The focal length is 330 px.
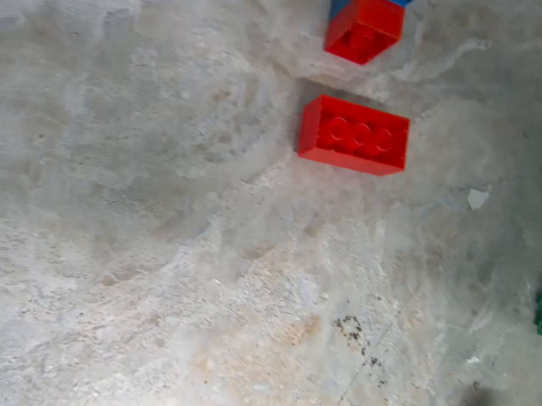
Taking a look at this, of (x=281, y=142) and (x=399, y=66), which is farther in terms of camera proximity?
(x=399, y=66)

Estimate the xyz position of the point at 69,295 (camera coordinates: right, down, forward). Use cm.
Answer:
(-11.2, 4.9, 16.2)

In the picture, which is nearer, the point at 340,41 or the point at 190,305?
the point at 190,305

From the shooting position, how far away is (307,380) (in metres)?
0.22

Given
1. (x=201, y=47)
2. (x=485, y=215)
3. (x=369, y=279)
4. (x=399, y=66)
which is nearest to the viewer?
(x=201, y=47)

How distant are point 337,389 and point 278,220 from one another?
0.375 ft

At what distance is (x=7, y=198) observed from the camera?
0.15 m

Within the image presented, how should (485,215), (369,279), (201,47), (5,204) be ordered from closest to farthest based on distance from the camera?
(5,204) → (201,47) → (369,279) → (485,215)

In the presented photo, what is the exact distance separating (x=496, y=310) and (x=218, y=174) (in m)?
0.24

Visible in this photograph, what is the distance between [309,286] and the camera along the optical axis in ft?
0.76

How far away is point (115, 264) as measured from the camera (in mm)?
175

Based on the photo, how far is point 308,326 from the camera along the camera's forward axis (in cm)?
22.8

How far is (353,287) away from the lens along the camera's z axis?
0.25 m

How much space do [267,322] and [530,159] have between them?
9.86 inches

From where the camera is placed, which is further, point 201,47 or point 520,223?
point 520,223

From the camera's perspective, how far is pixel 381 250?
10.17 inches

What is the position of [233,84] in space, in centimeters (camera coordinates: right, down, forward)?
(-2.6, -7.0, 21.8)

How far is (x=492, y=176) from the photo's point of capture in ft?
1.01

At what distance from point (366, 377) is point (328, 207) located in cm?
11.3

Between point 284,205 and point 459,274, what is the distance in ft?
0.49

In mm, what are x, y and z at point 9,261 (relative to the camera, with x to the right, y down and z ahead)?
(-141, 29, 149)

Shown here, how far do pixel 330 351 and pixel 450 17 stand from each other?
24.8cm

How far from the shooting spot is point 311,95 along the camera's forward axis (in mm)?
243
